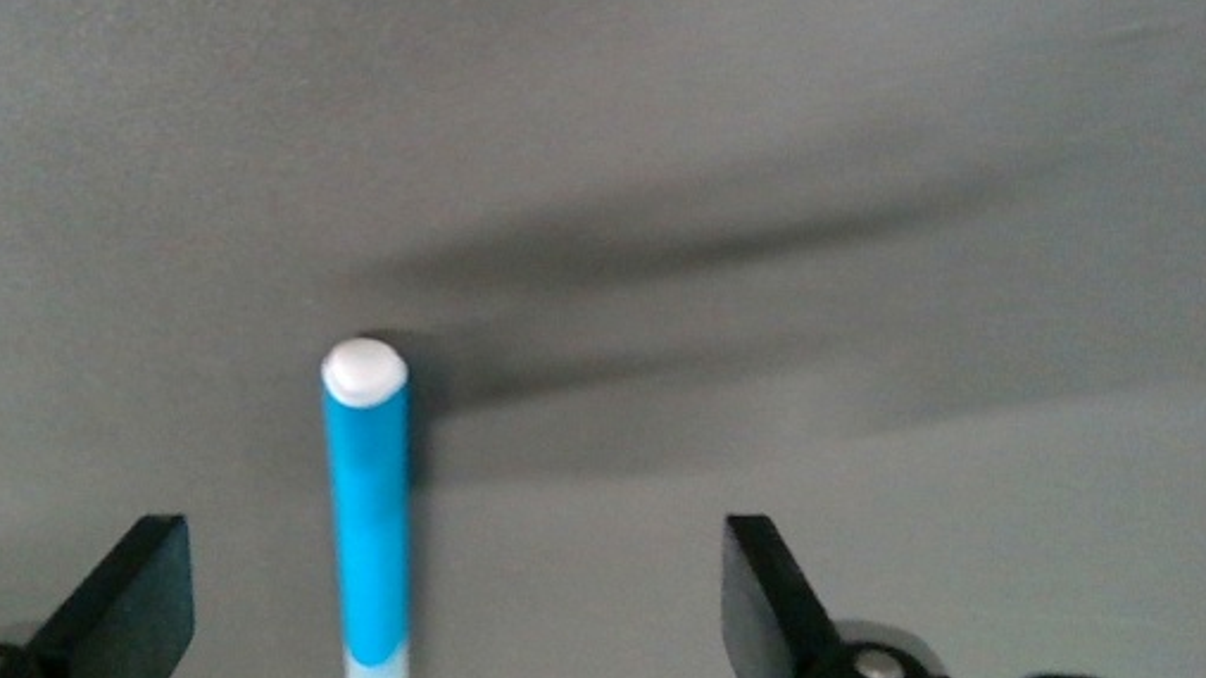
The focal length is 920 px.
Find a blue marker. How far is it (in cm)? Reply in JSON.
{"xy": [362, 369], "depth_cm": 17.0}
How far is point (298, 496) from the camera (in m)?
0.205
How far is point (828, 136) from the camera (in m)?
0.144
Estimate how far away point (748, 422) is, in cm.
18.2
